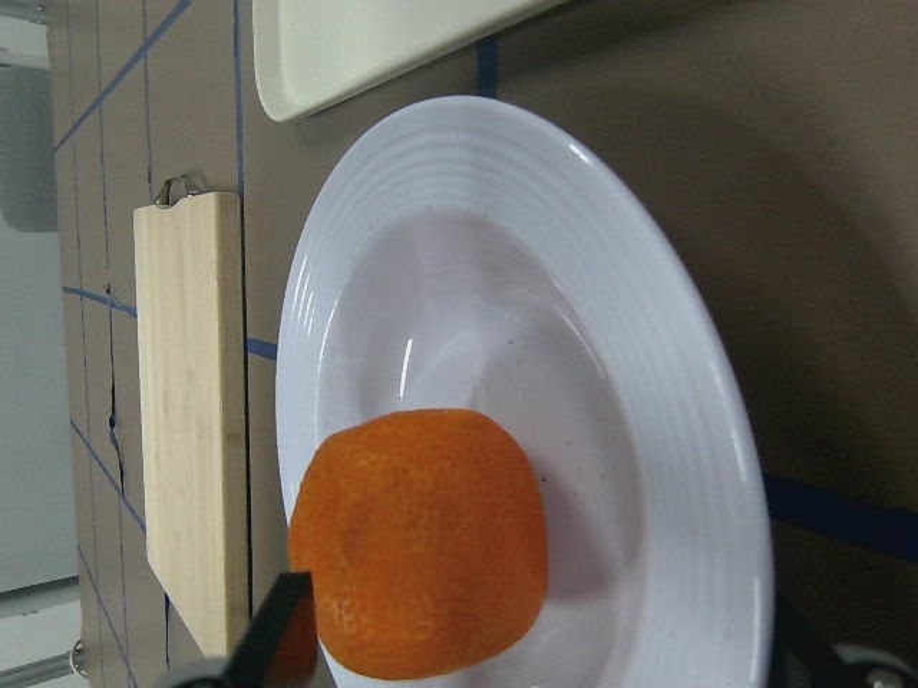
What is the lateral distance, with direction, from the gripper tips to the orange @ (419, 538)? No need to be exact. left: 1 in
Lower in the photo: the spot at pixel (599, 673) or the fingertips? the spot at pixel (599, 673)
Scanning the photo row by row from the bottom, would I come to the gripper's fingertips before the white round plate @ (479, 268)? yep
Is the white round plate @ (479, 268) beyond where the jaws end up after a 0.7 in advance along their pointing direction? yep
